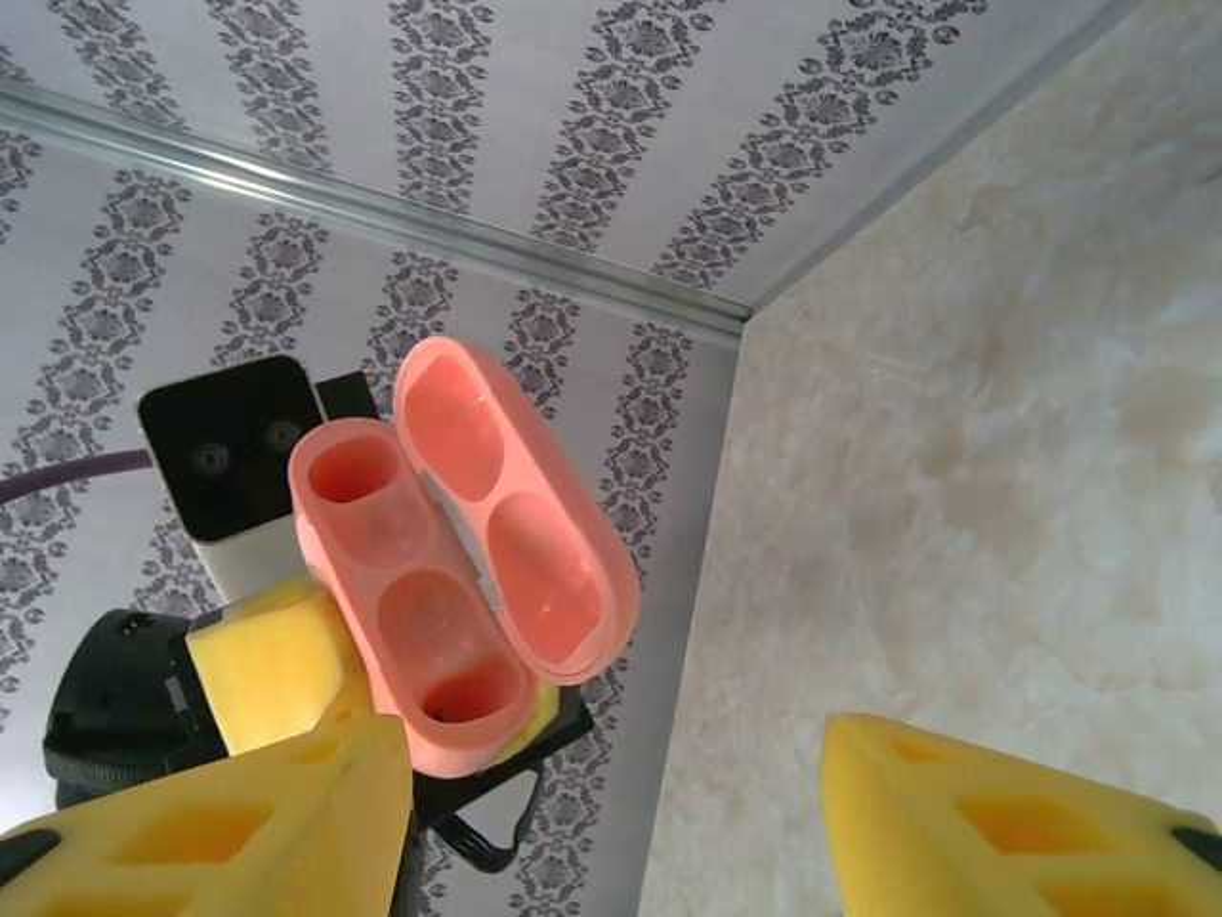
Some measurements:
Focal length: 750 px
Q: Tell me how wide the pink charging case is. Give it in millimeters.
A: That'd be about 42 mm.
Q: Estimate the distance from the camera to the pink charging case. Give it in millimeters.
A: It's about 116 mm away.
